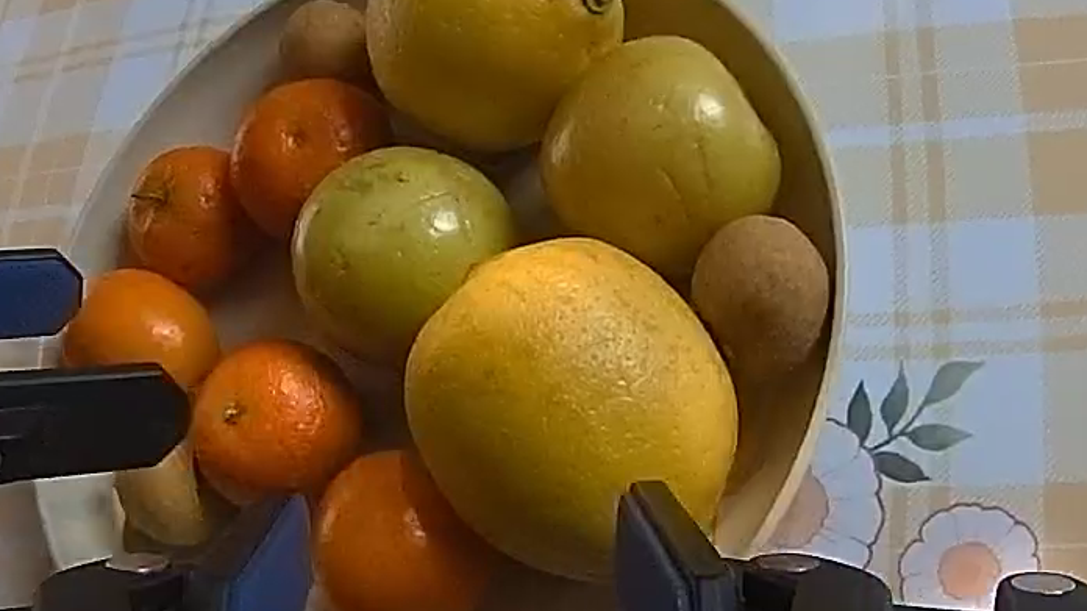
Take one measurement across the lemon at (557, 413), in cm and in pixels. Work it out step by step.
True size ≈ 5.3 cm
Opposite edges: (432, 471), (711, 342)
Apparent size = sqrt((711 - 432)^2 + (471 - 342)^2) = 307 px
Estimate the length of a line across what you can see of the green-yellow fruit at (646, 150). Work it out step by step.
True size ≈ 4.0 cm
Opposite edges: (583, 76), (716, 231)
Apparent size = sqrt((716 - 583)^2 + (231 - 76)^2) = 204 px
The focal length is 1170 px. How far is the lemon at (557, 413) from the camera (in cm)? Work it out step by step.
Distance from the camera = focal length * true size / apparent size = 1170 * 5.3 / 307 = 20.2 cm
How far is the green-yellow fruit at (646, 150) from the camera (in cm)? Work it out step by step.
Distance from the camera = focal length * true size / apparent size = 1170 * 4.0 / 204 = 22.9 cm
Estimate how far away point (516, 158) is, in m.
0.260
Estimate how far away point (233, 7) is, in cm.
34.8
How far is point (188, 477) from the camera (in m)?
0.249
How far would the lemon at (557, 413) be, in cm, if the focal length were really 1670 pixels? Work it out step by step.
Distance from the camera = focal length * true size / apparent size = 1670 * 5.3 / 307 = 28.8 cm
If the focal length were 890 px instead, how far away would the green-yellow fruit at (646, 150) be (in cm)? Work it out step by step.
Distance from the camera = focal length * true size / apparent size = 890 * 4.0 / 204 = 17.5 cm
